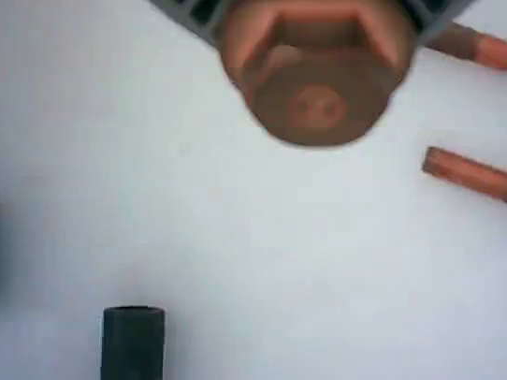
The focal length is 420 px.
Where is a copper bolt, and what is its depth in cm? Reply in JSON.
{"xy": [447, 166], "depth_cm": 25.6}
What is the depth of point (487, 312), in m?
0.274
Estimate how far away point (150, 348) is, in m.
0.246
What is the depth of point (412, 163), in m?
0.277
